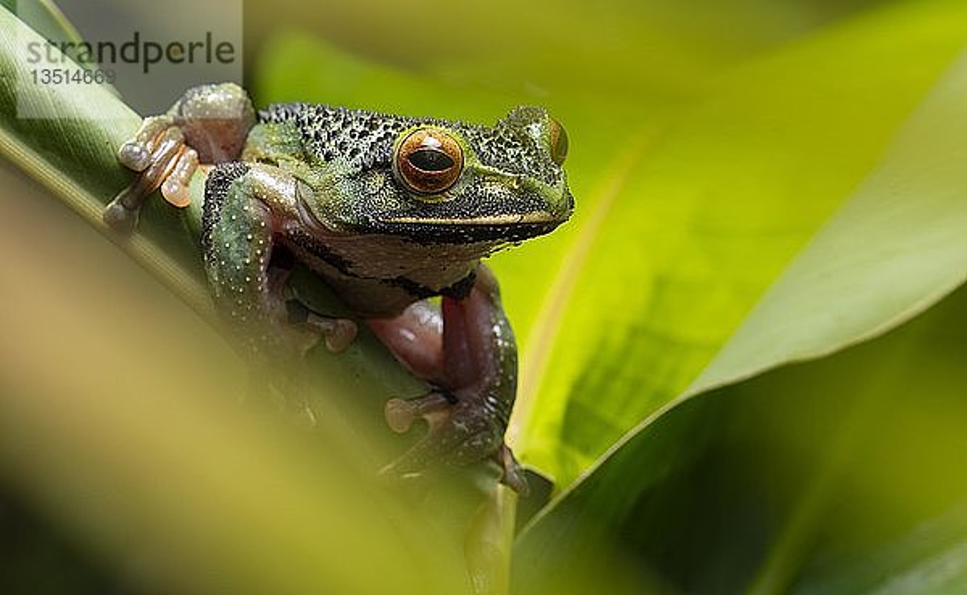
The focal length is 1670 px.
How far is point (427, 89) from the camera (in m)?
0.262
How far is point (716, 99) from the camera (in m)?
0.245
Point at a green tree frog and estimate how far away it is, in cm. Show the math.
Position in the image: (366, 239)
Edge pixels: (147, 120), (511, 332)
Apparent span = sqrt((511 - 147)^2 + (332 - 120)^2) = 421 px
True span: about 5.3 cm
Depth = focal length * true span / apparent span = 1670 * 5.3 / 421 = 21.0 cm
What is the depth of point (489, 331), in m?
0.220
